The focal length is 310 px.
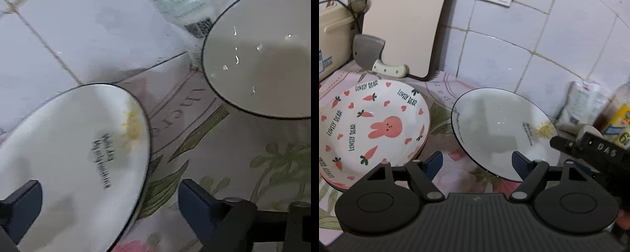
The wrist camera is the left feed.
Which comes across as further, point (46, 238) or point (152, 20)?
point (152, 20)

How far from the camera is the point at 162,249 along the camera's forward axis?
0.607 ft

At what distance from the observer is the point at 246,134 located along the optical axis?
208mm

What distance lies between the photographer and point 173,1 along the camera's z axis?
220mm

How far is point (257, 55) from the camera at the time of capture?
0.202m

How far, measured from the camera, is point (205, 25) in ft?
0.744

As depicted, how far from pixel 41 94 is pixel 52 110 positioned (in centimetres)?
6.2

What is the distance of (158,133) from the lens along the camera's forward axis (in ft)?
0.831

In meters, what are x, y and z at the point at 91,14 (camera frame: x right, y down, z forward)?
(-0.059, -0.107, 0.280)

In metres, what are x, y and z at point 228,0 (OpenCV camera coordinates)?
(0.057, -0.093, 0.216)

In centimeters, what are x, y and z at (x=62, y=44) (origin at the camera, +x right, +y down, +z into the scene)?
(-9.4, -8.5, 30.1)

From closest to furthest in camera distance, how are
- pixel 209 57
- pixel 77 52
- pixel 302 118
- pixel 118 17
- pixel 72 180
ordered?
pixel 302 118 → pixel 209 57 → pixel 72 180 → pixel 118 17 → pixel 77 52

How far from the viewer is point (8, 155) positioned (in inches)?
11.83

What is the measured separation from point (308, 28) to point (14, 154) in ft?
0.963

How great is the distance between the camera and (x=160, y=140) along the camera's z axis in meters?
0.246

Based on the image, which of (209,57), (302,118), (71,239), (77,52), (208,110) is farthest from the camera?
(77,52)

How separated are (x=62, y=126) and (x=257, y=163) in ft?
0.631

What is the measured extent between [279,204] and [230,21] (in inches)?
4.82

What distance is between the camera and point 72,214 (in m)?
0.237

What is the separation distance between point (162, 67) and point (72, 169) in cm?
13.3

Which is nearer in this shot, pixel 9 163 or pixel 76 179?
pixel 76 179

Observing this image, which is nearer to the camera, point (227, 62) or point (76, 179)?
point (227, 62)

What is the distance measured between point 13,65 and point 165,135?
19.5 centimetres
